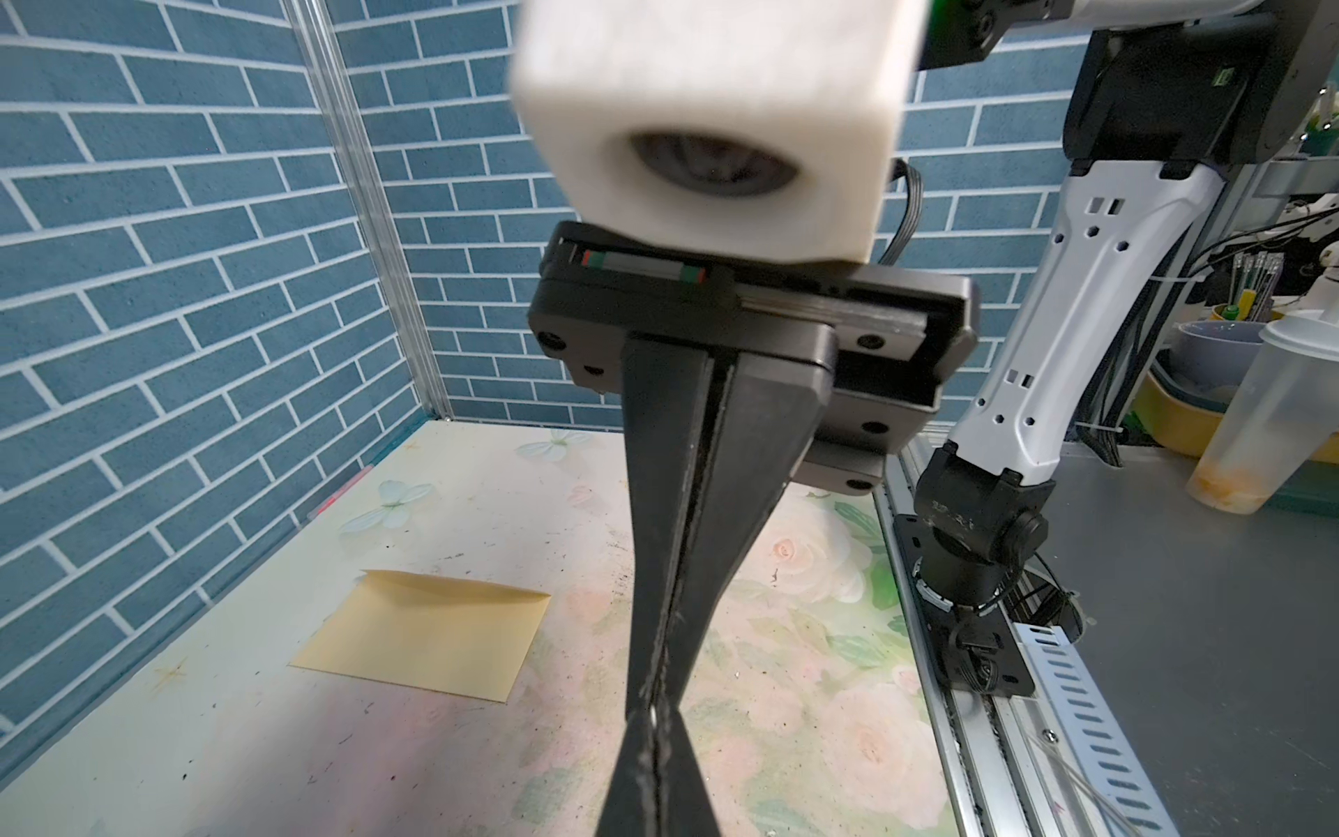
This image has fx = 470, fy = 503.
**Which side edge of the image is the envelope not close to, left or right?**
right

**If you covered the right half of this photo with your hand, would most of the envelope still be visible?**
yes

